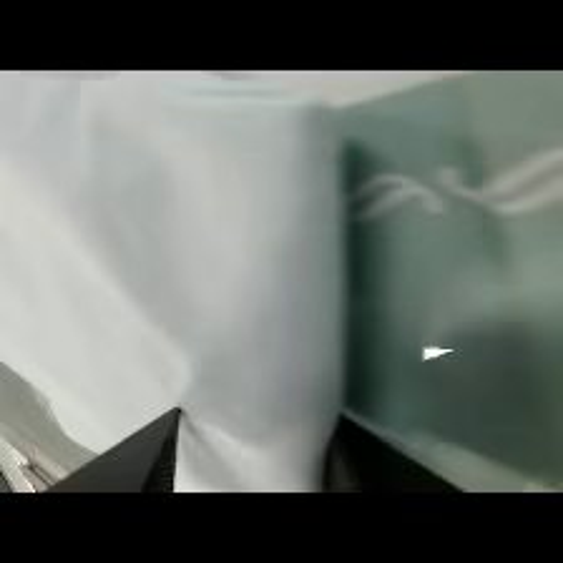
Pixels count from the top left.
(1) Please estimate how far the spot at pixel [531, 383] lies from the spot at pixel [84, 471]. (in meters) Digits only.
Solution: 0.104
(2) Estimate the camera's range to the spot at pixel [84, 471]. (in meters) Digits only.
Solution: 0.140
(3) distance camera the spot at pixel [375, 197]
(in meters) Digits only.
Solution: 0.132
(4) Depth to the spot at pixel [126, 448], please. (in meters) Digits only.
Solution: 0.154
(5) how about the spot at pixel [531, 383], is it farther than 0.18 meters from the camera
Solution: no
